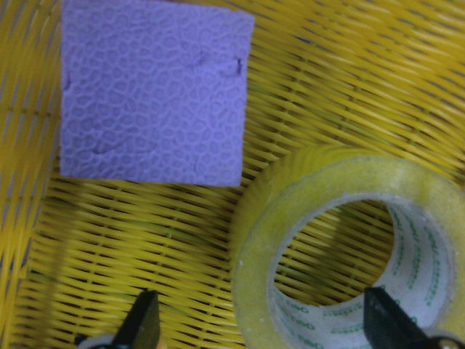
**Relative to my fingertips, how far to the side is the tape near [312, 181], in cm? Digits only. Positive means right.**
1.9

